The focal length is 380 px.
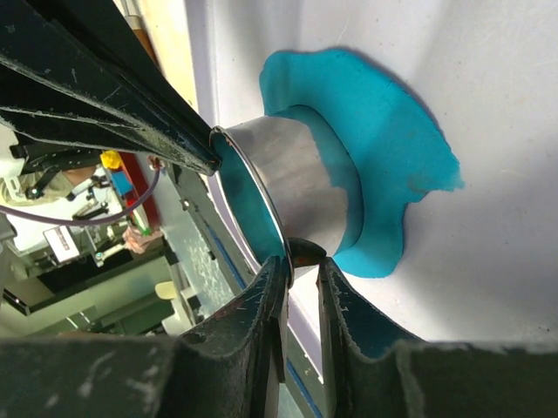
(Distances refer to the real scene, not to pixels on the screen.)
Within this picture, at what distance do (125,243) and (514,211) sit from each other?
11.527 ft

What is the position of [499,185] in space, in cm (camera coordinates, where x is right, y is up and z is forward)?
(5.4, 0.6, 8.8)

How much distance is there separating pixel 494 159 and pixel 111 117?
0.134 meters

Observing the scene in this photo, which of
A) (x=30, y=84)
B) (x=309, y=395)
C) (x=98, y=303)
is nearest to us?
(x=30, y=84)

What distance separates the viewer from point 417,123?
102 millimetres

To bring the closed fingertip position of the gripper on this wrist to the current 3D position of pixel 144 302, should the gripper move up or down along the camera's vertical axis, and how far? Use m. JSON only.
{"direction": "down", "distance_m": 1.040}

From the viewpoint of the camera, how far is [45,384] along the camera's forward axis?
33 mm

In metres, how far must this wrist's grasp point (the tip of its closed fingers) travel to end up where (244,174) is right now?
0.048

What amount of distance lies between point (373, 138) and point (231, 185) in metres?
0.076

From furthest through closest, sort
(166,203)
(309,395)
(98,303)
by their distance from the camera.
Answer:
1. (98,303)
2. (166,203)
3. (309,395)

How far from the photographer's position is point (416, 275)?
133mm

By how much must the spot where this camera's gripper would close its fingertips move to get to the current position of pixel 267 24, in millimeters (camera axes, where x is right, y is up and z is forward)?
(-15, 98, 9)

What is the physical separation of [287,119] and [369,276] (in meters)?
0.074

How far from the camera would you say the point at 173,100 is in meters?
0.149

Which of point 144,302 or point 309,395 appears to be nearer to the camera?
point 309,395

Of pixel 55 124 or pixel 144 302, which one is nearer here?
pixel 55 124

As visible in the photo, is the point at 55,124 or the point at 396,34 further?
the point at 55,124

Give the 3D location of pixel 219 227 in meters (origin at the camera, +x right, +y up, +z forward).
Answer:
(-0.061, -0.019, 0.396)

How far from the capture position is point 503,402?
29mm

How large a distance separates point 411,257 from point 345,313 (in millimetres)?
55

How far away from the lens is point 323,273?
121 mm

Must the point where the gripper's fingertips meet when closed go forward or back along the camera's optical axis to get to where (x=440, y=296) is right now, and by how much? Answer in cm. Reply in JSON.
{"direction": "back", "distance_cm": 2.3}

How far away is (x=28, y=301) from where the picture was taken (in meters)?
4.123

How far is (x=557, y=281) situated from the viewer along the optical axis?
0.275ft

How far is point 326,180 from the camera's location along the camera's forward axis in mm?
131

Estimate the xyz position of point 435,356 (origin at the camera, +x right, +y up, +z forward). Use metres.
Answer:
(0.014, -0.013, 0.032)

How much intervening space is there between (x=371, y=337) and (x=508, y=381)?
43mm
